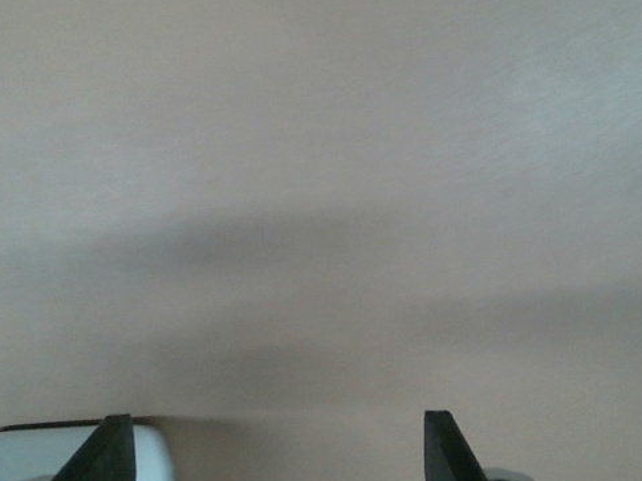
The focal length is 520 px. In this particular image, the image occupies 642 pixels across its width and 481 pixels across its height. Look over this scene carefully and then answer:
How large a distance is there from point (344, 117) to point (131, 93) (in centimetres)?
12.3

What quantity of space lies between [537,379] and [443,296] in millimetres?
66

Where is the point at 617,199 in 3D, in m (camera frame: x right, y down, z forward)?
(0.148, -0.021, 0.257)

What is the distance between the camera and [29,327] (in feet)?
1.04

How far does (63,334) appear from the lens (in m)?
0.31

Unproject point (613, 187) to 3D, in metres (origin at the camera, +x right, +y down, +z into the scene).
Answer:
(0.146, -0.027, 0.257)

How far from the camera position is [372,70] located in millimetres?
268

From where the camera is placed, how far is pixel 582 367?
268mm

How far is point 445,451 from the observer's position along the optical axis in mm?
126

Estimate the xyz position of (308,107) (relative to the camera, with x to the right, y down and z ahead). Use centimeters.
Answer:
(-0.7, -7.1, 27.6)

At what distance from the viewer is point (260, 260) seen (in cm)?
28.9

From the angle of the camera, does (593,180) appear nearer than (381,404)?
Yes

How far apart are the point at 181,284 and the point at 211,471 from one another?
11.5 cm

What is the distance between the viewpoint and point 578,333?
267mm

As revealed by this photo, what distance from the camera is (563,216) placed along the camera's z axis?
0.859 ft

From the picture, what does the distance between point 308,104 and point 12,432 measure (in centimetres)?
27.5

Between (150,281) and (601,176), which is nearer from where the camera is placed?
(601,176)

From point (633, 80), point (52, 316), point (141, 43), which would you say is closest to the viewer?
point (633, 80)

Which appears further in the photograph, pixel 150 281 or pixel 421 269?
pixel 150 281

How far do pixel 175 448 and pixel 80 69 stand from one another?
0.762 ft

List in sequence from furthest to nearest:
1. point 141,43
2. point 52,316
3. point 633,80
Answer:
point 52,316 > point 141,43 > point 633,80

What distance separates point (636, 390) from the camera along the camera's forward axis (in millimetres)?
266

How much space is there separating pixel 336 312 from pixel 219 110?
12.9cm
